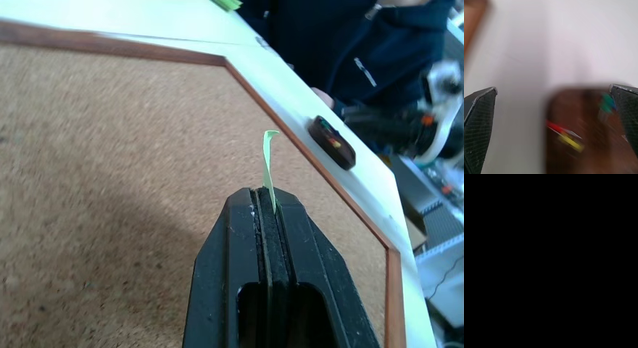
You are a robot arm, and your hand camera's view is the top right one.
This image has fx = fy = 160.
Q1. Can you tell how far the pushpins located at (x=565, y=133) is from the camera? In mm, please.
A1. The pushpins located at (x=565, y=133) sits about 131 millimetres away.

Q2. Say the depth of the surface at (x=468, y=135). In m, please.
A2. It's about 0.061 metres away.

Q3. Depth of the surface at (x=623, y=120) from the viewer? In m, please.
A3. About 0.093 metres from the camera.

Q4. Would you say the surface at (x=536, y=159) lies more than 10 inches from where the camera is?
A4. No

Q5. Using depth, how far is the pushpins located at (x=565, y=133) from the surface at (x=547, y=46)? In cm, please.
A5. Somewhere around 10.0 centimetres.

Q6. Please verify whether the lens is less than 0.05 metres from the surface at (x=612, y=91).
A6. No

